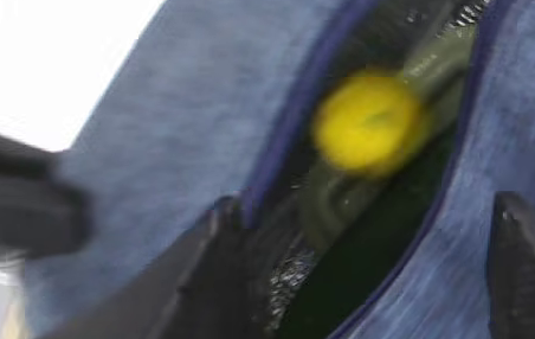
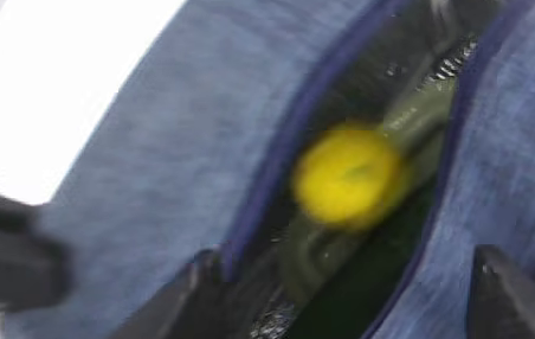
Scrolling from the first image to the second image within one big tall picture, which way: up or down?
Up.
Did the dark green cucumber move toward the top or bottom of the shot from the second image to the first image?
Top.
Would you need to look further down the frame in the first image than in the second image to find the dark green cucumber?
No.
